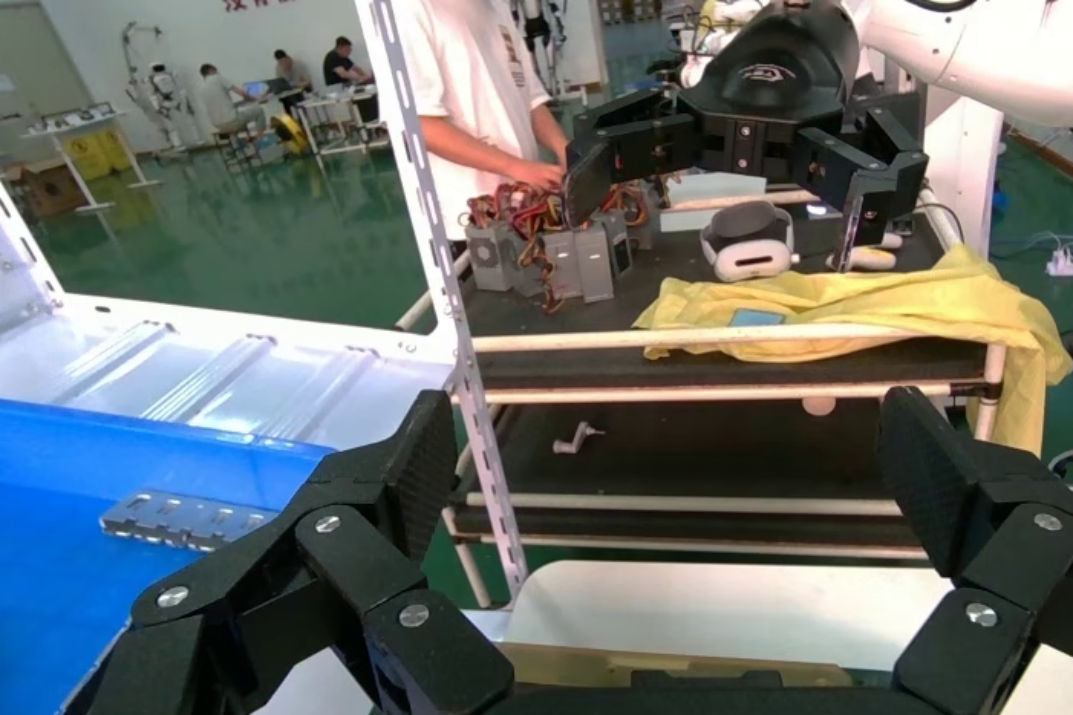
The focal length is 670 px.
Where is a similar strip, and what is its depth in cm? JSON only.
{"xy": [182, 518], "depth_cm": 46.3}
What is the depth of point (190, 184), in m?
5.137
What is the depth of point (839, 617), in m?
0.723
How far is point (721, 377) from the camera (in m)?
1.160
